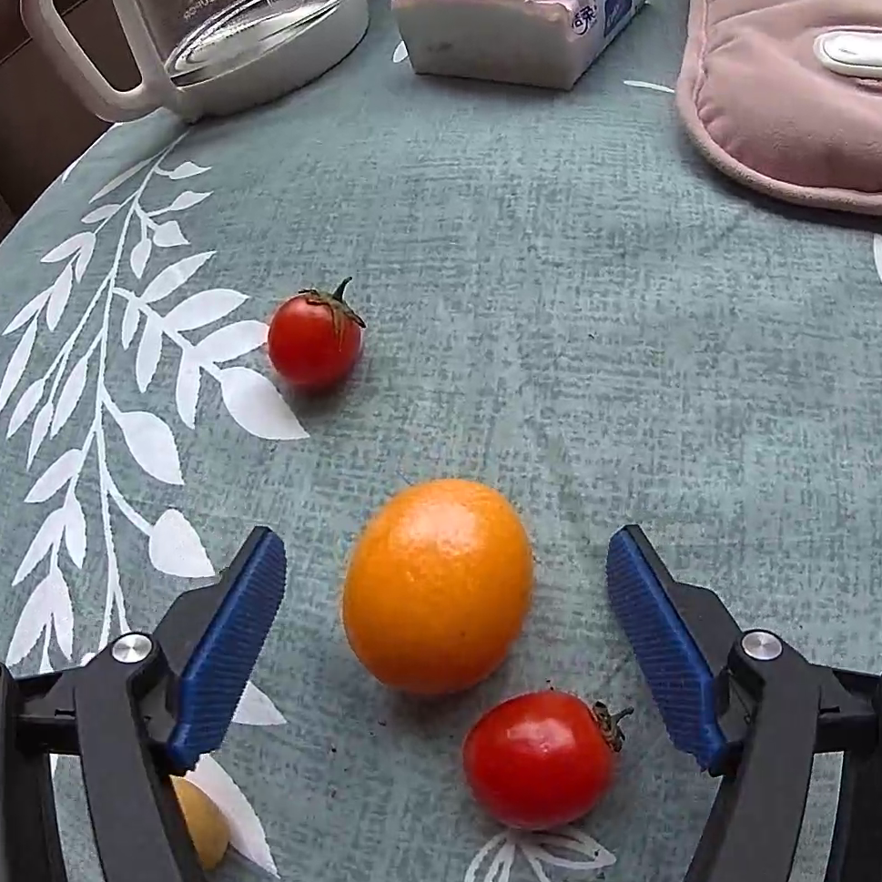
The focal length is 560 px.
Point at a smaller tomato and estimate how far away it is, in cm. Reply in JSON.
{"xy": [313, 339], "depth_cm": 15.2}
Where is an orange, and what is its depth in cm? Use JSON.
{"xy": [436, 583], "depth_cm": 9.5}
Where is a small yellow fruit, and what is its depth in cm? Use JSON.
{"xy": [199, 823], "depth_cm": 9.3}
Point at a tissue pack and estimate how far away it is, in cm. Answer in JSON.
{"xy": [525, 11], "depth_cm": 19.5}
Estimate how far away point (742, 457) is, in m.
0.122
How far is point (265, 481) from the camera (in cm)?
15.4
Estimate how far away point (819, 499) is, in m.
0.111
